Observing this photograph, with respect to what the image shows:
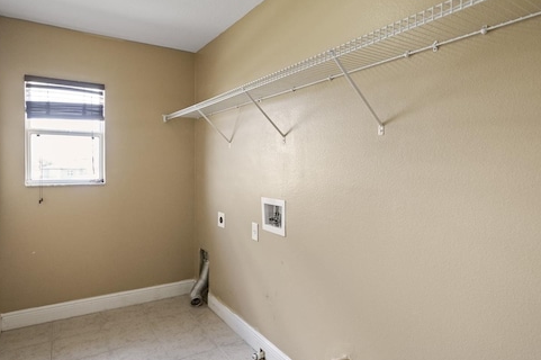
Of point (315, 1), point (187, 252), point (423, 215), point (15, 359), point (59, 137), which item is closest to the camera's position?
point (423, 215)

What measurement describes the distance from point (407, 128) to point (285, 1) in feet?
4.19

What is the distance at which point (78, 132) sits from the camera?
2959 mm

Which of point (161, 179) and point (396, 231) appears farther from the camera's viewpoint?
point (161, 179)

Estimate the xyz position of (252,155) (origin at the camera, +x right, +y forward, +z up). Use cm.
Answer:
(-14, 256, 19)

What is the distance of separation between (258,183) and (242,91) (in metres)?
0.74

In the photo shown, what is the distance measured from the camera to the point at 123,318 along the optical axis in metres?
2.98

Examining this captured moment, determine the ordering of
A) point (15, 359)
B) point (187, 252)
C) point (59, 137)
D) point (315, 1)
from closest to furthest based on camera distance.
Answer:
point (315, 1), point (15, 359), point (59, 137), point (187, 252)

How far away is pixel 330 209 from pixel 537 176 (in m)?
0.95

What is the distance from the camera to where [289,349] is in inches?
88.2

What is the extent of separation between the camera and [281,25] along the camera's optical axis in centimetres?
220

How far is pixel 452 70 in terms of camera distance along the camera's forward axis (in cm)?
131

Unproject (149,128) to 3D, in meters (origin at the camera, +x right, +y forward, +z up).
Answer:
(-1.23, 3.28, 0.52)

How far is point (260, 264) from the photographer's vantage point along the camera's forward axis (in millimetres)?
2518

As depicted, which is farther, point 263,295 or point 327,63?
point 263,295

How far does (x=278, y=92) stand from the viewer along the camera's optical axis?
87.1 inches

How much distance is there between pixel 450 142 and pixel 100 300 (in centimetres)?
318

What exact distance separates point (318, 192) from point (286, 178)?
321 millimetres

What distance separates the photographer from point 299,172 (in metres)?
2.09

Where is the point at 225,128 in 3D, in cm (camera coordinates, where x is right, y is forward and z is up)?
(-41, 294, 46)

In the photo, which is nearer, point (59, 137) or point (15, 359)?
point (15, 359)

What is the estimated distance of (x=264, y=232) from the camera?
8.01ft

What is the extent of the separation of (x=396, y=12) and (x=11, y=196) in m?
3.10
